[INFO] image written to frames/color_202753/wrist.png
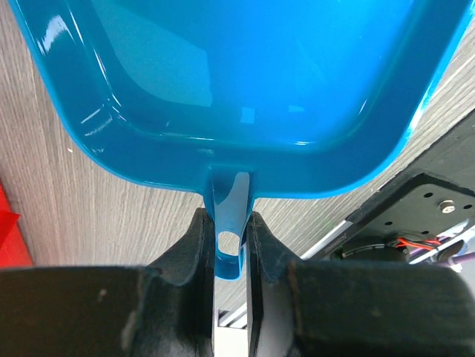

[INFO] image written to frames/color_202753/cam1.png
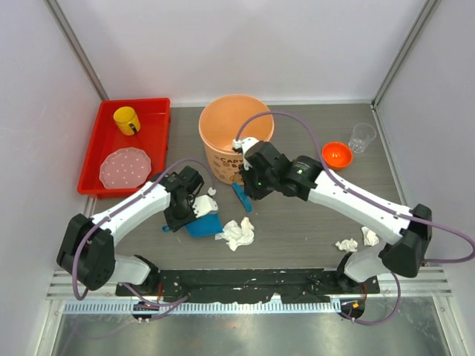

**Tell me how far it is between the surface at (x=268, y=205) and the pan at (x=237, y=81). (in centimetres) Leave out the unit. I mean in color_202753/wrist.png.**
13.2

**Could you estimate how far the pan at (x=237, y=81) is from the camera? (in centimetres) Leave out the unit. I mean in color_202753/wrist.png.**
11.7

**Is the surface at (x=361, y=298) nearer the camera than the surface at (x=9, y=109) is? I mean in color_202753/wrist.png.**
yes

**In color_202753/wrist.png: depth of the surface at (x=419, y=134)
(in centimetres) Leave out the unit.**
17.9

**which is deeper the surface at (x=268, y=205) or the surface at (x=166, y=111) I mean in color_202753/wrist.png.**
surface at (x=268, y=205)

